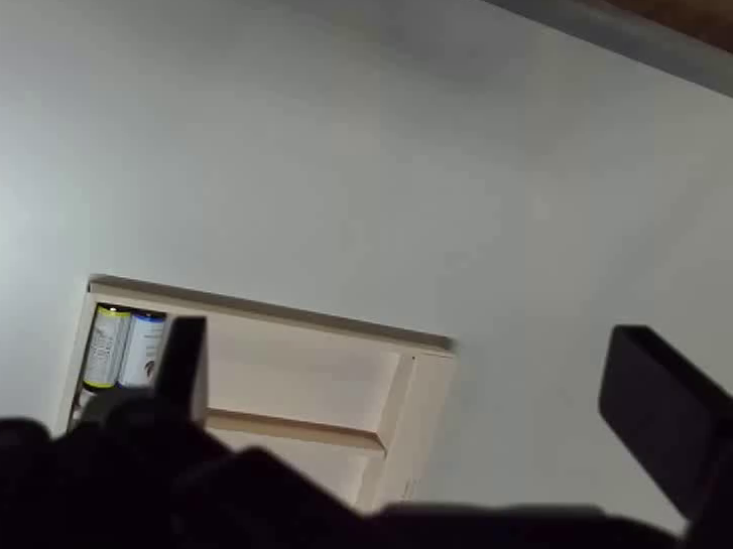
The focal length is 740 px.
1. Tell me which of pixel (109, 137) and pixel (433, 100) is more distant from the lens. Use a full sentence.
In terms of distance to the camera, between pixel (109, 137) and pixel (433, 100) the larger belongs to pixel (433, 100).
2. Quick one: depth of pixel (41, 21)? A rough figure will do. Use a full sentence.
The camera depth at pixel (41, 21) is 435 mm.
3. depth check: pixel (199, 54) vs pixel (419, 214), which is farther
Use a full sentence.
Depth comparison of pixel (199, 54) and pixel (419, 214): the farther is pixel (419, 214).
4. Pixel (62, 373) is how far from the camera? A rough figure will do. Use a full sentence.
The distance from the camera to pixel (62, 373) is 498 mm.
